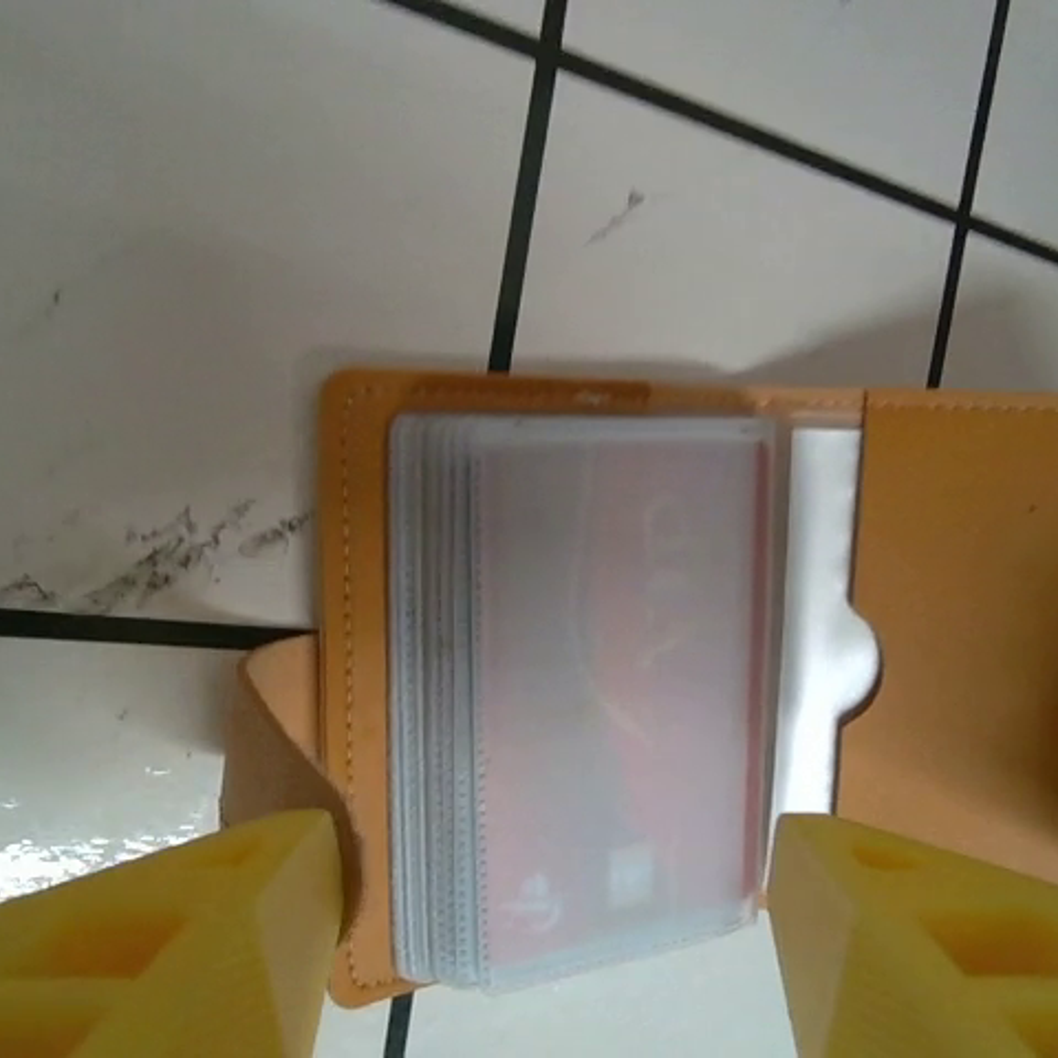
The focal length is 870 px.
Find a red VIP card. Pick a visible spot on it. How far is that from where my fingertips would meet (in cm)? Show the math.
Where the fingertips would meet: at (555, 851), depth ≈ 9.4 cm
Red VIP card: at (622, 545), depth ≈ 14.3 cm
Forward = object depth - fingertip depth = 14.3 - 9.4 = 4.9 cm
Right of the fingertips ≈ 1.2 cm
Down from the fingertips ≈ -3.2 cm
Straight-line distance = √(forward² + right² + down²) = √(4.9² + 1.2² + (-3.2)²) = 6.0 cm
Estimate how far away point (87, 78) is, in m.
0.12
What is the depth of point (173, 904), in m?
0.07
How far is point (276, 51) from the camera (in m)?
0.12
